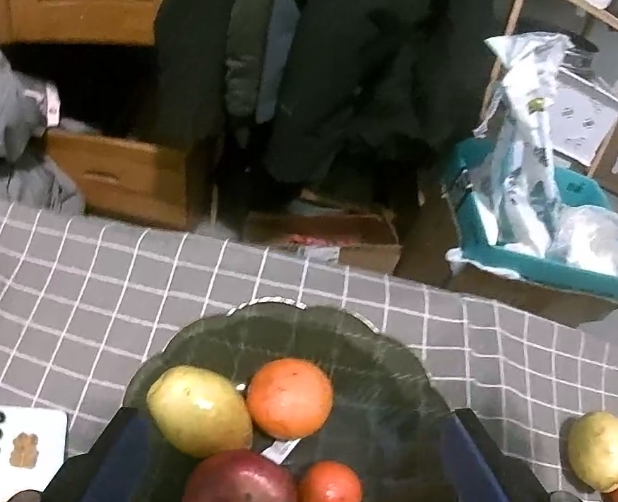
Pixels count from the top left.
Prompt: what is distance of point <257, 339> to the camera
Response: Roughly 0.353 m.

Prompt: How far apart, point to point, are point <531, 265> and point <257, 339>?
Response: ~0.412 m

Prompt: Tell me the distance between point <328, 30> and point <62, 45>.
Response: Straight line: 0.643 m.

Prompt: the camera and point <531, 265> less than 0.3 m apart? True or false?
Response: false

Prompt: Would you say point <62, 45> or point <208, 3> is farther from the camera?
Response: Point <62, 45> is deeper.

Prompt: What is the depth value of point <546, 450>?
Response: Maybe 0.328 m.

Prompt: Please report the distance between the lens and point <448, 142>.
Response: Roughly 0.639 m.

